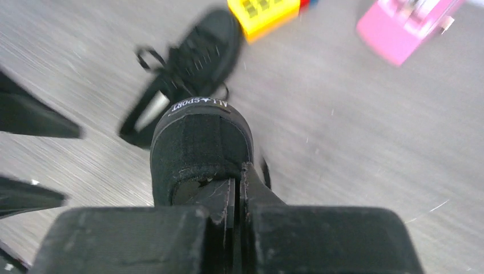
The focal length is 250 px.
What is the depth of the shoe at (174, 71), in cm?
37.2
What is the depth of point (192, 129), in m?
0.13
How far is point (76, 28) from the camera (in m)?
0.44
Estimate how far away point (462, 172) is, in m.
0.34
